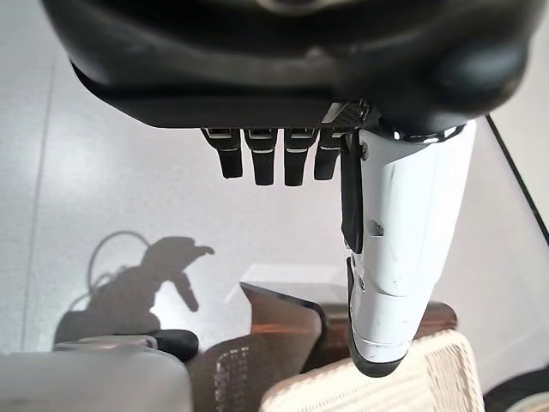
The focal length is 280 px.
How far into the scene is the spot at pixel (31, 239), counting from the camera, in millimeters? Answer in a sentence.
The spot at pixel (31, 239) is at a depth of 535 millimeters.
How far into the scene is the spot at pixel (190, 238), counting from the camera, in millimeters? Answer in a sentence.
The spot at pixel (190, 238) is at a depth of 672 millimeters.
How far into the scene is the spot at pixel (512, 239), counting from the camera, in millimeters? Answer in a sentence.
The spot at pixel (512, 239) is at a depth of 1426 millimeters.
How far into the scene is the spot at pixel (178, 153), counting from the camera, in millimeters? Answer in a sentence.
The spot at pixel (178, 153) is at a depth of 734 millimeters.
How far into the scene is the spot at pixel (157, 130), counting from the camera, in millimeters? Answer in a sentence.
The spot at pixel (157, 130) is at a depth of 728 millimeters.
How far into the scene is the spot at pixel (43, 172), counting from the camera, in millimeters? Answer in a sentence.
The spot at pixel (43, 172) is at a depth of 582 millimeters.
